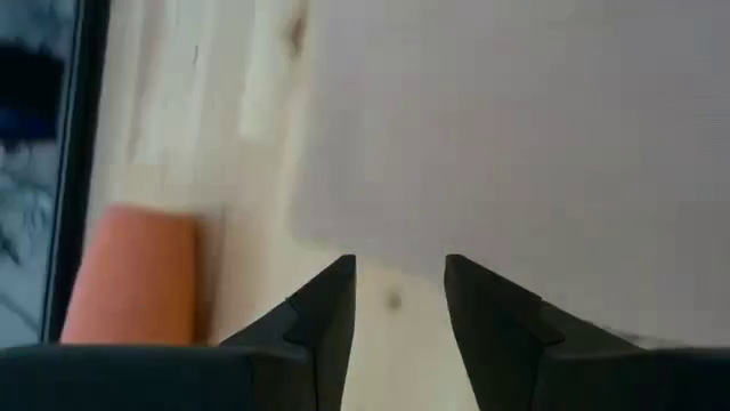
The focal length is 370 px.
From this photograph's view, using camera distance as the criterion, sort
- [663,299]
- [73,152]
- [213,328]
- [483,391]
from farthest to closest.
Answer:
[73,152] > [213,328] > [663,299] > [483,391]

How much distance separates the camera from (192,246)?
0.846 feet

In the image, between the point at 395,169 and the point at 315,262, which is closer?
the point at 395,169

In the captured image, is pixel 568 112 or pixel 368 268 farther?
pixel 368 268

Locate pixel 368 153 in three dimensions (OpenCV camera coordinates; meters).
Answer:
(0.001, -0.031, 0.209)

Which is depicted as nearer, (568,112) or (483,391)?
(483,391)

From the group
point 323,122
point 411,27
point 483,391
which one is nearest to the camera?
point 483,391

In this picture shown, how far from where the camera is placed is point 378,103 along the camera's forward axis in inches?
8.09

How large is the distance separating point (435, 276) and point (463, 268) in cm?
9.8

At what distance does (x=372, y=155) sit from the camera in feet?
0.680

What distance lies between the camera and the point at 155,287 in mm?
231

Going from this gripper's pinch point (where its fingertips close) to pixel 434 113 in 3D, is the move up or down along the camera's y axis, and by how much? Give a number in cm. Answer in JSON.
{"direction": "up", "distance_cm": 6.8}

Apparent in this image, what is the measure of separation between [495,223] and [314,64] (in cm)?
14.3

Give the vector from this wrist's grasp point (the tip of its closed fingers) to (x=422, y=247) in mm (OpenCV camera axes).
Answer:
(19, 1, 84)

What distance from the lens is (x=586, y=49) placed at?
15.6 cm

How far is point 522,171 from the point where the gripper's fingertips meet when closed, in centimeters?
9.2

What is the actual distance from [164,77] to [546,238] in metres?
0.300

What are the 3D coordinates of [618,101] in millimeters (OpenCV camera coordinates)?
(104, -45, 151)

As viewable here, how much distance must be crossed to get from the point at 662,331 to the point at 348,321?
136 mm

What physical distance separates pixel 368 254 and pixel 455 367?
7.4 centimetres

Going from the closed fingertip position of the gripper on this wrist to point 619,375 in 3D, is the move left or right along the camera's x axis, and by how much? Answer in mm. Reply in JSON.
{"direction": "right", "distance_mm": 20}

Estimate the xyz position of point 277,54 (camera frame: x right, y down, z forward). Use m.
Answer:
(-0.059, -0.101, 0.240)

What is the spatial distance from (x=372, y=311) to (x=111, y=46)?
1.093 ft

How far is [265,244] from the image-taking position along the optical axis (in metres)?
0.244

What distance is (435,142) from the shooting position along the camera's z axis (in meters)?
0.188

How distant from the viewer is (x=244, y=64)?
25.4 cm

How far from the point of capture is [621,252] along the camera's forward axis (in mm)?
152
